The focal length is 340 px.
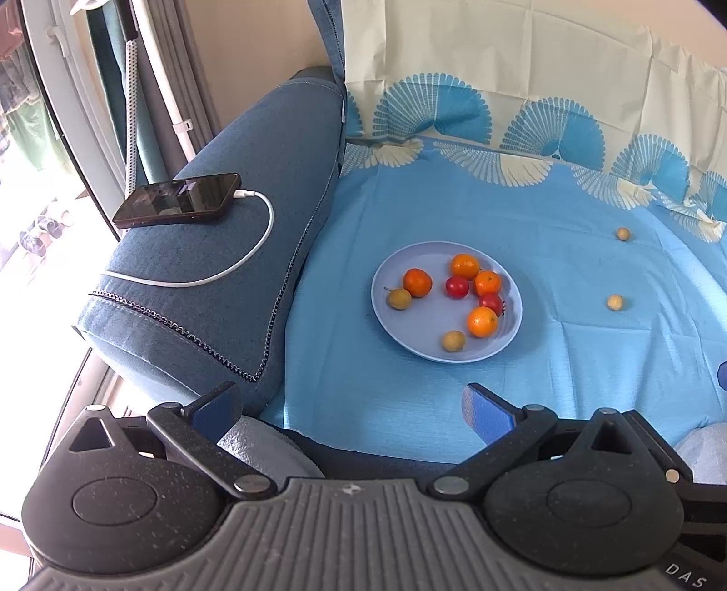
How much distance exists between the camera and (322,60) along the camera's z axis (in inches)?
28.71

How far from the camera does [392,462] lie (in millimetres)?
317

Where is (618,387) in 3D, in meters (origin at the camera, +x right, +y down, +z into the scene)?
(0.336, 0.106, 0.323)

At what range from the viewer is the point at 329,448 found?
12.92 inches

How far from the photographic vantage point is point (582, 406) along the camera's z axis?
31.9 cm

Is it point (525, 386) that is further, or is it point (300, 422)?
point (525, 386)

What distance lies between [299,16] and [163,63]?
1.205 ft

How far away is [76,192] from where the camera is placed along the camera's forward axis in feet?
3.188

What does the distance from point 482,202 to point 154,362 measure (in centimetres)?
55.1

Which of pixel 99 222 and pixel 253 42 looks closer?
pixel 253 42

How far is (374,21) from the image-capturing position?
498mm

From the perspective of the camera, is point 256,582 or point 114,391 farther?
point 114,391

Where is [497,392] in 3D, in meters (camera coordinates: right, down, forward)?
(0.161, 0.099, 0.348)

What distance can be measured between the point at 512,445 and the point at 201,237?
0.322 meters

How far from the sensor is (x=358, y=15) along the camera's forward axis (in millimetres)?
501

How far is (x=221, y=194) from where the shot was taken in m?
0.323

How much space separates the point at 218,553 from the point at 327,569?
17mm

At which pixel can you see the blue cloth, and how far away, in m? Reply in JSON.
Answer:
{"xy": [568, 255], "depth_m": 0.468}
